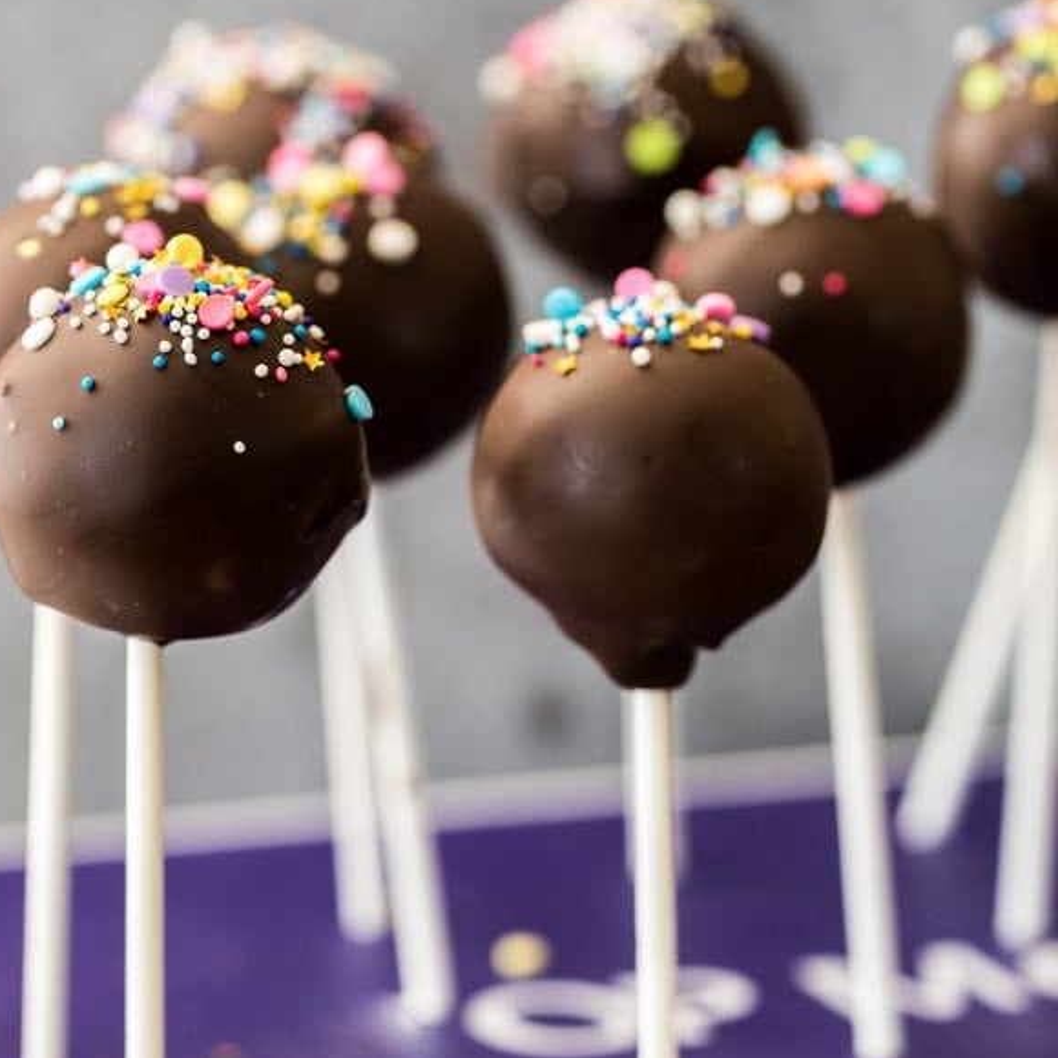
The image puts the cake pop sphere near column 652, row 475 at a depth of 430 millimeters.
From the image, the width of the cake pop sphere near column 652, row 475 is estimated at 36 millimeters.
